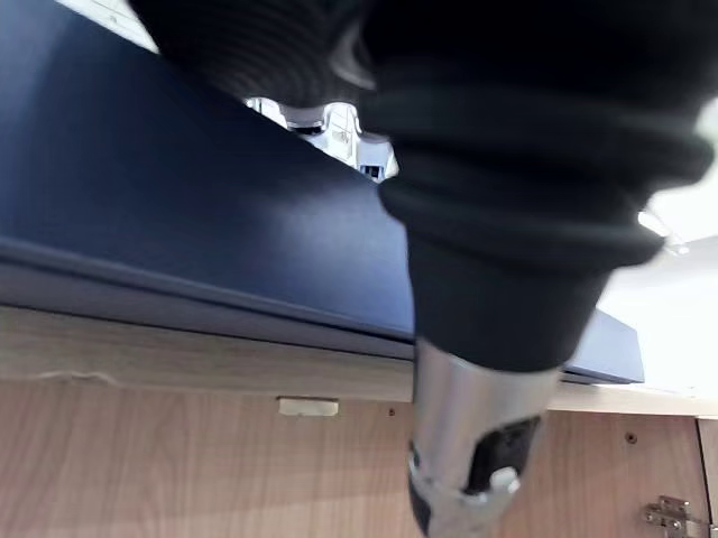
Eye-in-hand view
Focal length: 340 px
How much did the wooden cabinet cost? Can't tell from the photo.
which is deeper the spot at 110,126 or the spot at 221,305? The spot at 221,305 is the more distant one.
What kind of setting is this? It looks like a bright indoor room with wood-grain cabinetry.
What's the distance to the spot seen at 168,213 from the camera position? About 2.0 inches from the camera.
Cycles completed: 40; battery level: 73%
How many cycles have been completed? 40 cycles have been completed.
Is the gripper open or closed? I can't tell, because the photo doesn't clearly show whether its fingers are apart or together.
